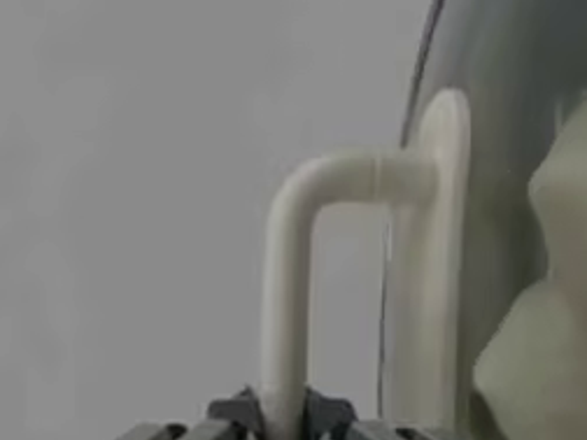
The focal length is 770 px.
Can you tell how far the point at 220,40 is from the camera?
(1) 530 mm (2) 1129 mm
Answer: (1)
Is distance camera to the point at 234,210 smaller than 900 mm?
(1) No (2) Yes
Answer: (2)
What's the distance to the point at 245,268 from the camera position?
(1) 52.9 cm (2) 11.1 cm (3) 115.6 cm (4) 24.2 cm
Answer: (1)
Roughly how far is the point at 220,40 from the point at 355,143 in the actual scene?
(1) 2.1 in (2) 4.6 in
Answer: (2)
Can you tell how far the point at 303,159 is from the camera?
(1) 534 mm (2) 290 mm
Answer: (1)
